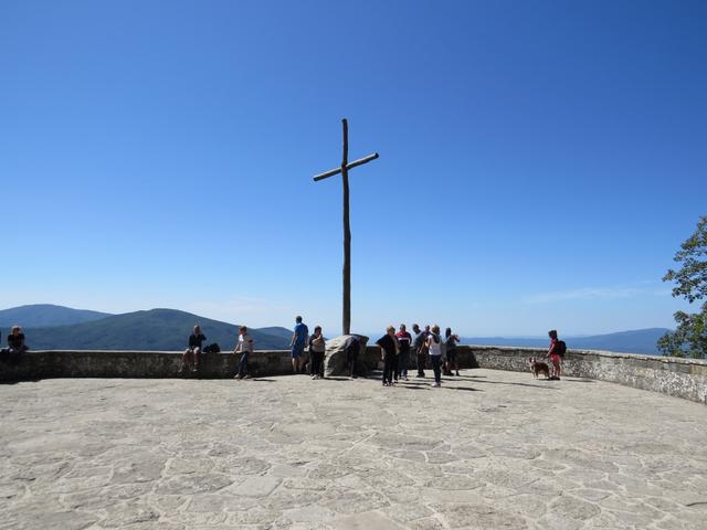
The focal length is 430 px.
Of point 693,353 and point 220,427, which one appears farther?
point 693,353

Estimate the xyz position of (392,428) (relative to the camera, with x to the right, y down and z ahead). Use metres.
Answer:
(0.61, 2.54, 6.70)

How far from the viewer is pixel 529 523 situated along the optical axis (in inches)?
139

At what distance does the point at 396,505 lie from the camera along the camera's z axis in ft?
12.6

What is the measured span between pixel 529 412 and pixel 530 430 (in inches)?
61.1

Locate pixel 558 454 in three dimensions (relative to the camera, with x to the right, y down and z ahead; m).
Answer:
(2.57, 2.38, 5.43)

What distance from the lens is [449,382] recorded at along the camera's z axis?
1258 cm

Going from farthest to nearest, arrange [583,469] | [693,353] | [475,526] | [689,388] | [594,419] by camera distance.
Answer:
[693,353] > [689,388] > [594,419] > [583,469] > [475,526]

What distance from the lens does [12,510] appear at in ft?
11.9

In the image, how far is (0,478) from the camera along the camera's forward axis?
4.35 meters

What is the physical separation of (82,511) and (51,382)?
997 cm

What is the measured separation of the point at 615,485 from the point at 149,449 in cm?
534

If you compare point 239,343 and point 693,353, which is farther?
point 693,353

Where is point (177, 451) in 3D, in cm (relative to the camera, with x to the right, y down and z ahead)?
(-221, 233, 542)

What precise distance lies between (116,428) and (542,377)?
12.4m

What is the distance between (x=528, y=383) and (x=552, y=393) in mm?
1894

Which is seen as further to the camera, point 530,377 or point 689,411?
point 530,377

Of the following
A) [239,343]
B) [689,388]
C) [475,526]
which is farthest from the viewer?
[239,343]

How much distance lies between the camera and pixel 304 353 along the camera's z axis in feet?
45.8

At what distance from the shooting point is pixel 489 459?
17.0ft

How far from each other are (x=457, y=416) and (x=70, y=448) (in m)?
5.86

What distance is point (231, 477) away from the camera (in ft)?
14.8

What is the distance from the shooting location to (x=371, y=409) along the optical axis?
8297mm
